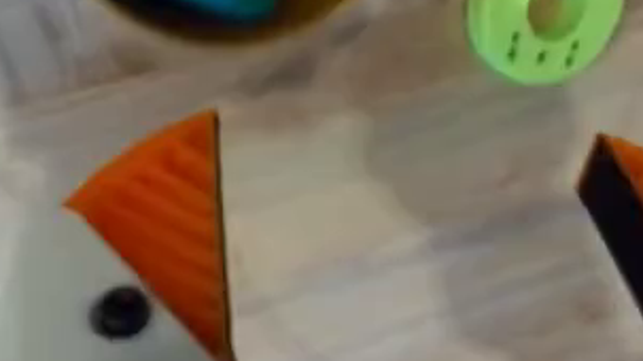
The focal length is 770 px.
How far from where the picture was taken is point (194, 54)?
1.237ft

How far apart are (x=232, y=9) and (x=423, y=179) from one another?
213 millimetres

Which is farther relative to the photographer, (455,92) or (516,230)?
(516,230)

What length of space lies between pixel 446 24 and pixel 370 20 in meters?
0.05

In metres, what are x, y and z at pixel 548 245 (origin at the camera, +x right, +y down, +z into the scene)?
(0.142, 0.040, 0.519)

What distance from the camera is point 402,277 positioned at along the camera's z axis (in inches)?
19.02

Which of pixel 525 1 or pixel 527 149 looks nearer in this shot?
pixel 525 1

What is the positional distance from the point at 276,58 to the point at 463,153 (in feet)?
0.44

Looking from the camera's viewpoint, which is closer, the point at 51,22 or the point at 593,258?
the point at 51,22

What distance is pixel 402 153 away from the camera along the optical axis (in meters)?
0.45

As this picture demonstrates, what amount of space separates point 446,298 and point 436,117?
4.82 inches

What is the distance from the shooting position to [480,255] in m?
0.50

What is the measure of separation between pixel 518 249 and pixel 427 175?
0.299 ft

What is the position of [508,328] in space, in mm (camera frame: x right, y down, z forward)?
(120, 96, 533)

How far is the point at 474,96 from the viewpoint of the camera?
0.45 meters

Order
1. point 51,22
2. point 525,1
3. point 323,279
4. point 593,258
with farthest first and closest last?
1. point 593,258
2. point 323,279
3. point 525,1
4. point 51,22

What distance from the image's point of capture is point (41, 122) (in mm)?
360

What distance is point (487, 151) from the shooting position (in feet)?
1.54

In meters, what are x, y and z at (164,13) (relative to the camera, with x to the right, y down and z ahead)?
(-0.059, -0.063, 0.284)

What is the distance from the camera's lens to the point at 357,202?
44.9cm

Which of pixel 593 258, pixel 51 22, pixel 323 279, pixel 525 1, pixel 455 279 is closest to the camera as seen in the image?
pixel 51 22

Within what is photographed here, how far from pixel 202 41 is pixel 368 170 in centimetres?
18.5

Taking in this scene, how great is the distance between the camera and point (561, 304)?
0.54 metres
